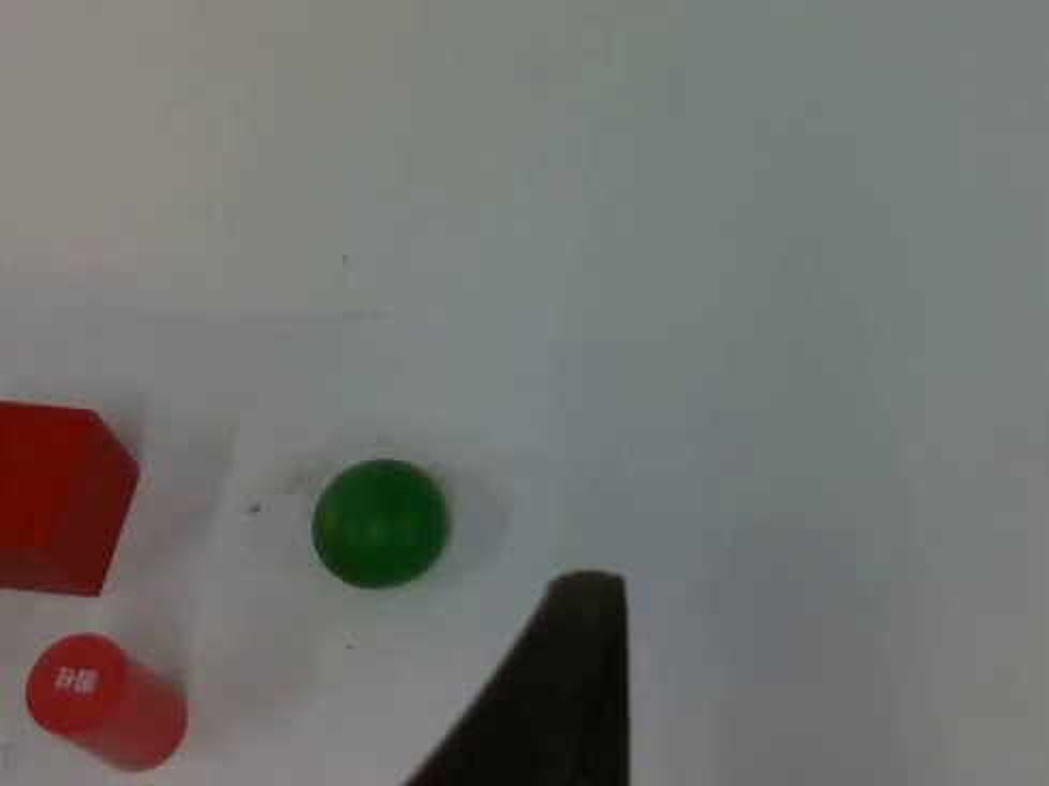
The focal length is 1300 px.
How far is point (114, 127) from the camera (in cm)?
56.2
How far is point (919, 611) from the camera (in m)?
0.457
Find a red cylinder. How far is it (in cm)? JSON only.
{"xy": [97, 701], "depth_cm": 37.8}
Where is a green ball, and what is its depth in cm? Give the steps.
Position in the image: (382, 521)
Edge pixels: (311, 523), (450, 523)
Span in pixels = 450 - 311 = 139 px
Real span ≈ 4.6 cm
Distance = focal length * real span / span in pixels = 1300 * 4.6 / 139 = 43.0 cm
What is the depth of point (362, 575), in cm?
43.6
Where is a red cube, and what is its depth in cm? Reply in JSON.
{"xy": [54, 497], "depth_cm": 42.1}
